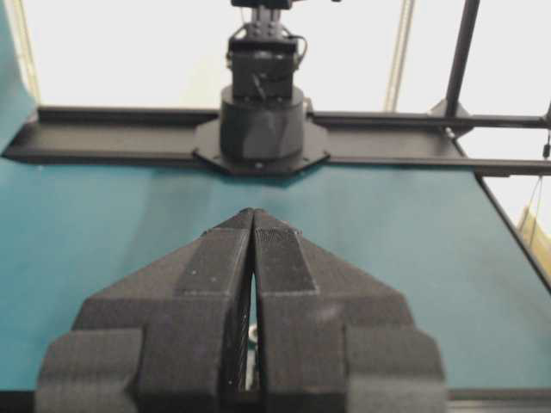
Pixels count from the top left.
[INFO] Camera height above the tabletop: 0.363 metres.
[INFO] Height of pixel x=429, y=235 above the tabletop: 0.000 metres.
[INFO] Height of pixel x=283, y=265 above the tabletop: 0.310 metres.
